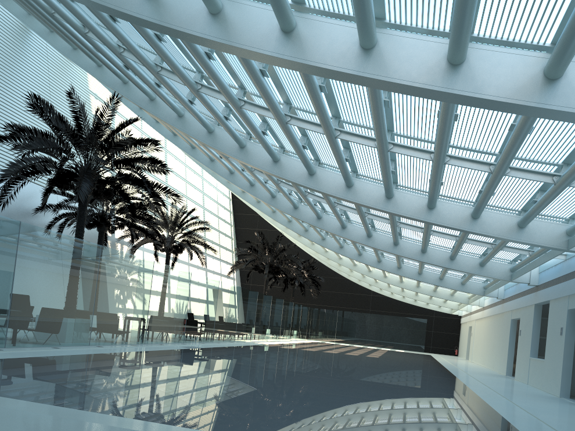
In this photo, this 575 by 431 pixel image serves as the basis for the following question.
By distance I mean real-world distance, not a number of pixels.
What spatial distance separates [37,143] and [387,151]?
344 inches

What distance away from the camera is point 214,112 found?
1104 centimetres

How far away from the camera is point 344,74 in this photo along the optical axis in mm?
6021

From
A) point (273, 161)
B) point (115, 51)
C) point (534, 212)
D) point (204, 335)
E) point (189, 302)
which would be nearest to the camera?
point (534, 212)

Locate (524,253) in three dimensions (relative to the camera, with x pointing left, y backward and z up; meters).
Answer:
(-6.40, -13.78, -1.03)

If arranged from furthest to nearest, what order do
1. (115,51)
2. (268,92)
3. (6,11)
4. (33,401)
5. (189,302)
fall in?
(6,11) > (189,302) > (115,51) > (268,92) > (33,401)

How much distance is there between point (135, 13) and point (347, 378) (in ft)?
28.9

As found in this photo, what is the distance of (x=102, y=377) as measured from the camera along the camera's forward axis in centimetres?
771

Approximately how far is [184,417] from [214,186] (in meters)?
37.8

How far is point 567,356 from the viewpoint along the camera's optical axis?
41.2 ft

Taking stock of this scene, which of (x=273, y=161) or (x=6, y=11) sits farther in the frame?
(x=6, y=11)

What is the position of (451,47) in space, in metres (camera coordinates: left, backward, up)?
(-1.63, -5.45, 1.64)

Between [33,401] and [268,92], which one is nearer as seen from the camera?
[33,401]

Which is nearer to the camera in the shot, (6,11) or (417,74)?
(417,74)

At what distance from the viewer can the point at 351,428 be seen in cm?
575

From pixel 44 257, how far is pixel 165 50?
5469 mm

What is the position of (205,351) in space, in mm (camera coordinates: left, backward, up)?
(2617, -15708, -4318)

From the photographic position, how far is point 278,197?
746 inches

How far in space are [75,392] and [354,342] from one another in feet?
116

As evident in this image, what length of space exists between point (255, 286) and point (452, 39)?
131ft

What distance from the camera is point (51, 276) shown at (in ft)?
37.6

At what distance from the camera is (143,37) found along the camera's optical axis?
847cm

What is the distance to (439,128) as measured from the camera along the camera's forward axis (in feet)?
24.1
